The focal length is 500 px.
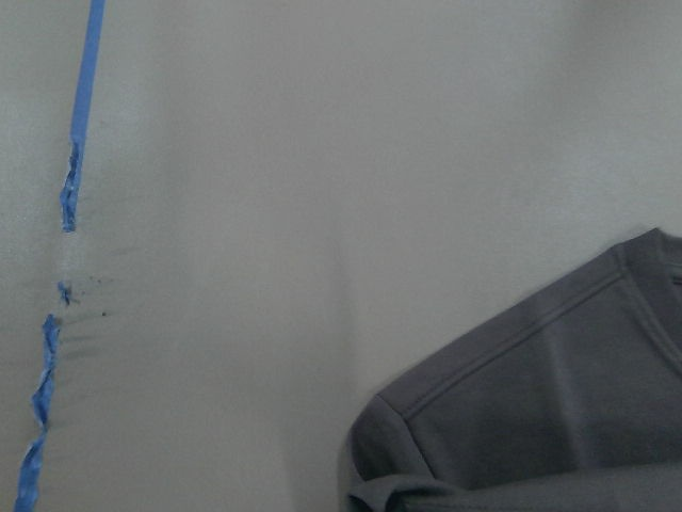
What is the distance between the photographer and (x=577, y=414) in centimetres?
22.0

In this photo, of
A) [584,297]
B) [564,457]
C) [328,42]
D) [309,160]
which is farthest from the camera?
[328,42]

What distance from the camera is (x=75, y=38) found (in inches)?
12.18

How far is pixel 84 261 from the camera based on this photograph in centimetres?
26.2

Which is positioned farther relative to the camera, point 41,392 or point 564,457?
point 41,392

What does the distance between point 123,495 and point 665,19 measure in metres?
0.38

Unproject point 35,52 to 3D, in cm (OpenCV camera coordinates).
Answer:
(-19.1, -12.9, 30.8)

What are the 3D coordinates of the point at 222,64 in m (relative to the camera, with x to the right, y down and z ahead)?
(-0.071, -0.116, 0.295)

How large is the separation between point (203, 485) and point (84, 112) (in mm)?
219

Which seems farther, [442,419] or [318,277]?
[318,277]

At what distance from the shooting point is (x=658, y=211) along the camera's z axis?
0.25 metres

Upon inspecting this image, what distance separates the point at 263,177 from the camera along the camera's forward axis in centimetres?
27.0

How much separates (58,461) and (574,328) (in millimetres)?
250

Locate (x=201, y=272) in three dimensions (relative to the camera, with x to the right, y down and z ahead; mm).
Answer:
(-72, 7, 255)

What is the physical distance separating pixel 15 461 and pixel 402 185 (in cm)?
23.1

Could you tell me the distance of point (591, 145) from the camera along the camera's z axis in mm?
262

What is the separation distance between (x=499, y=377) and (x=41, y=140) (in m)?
0.28

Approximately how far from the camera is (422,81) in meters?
0.28

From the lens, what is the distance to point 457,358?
0.23 m

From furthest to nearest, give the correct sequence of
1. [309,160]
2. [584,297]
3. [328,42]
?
[328,42], [309,160], [584,297]

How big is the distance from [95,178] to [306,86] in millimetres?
130

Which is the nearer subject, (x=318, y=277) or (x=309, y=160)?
(x=318, y=277)

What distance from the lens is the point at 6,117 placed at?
294mm
